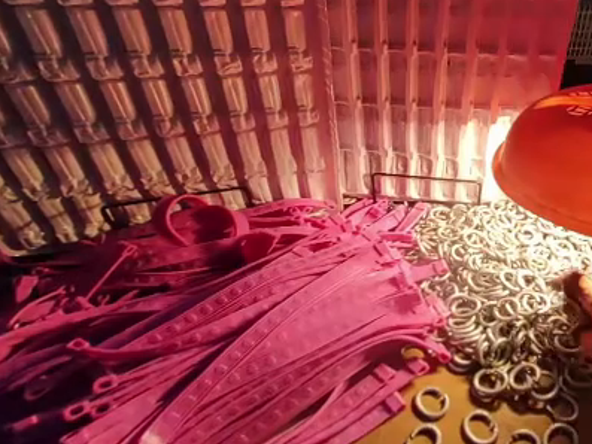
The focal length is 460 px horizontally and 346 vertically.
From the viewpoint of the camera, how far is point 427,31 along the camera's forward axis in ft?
1.481

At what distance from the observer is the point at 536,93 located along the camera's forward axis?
18.95 inches

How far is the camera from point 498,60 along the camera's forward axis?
1.493 ft

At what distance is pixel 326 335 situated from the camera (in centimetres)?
48.3

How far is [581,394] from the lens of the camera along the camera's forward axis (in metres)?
0.425

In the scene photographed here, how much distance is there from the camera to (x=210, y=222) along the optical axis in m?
0.663

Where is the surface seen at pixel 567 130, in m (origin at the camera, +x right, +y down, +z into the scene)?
(0.208, -0.089, 0.321)

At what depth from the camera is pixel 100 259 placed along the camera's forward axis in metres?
0.704

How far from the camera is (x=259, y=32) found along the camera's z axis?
1.541 feet

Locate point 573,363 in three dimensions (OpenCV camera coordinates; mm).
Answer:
(259, 185, 440)

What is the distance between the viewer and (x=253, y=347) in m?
0.464

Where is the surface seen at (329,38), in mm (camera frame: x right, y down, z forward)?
(25, -259, 481)
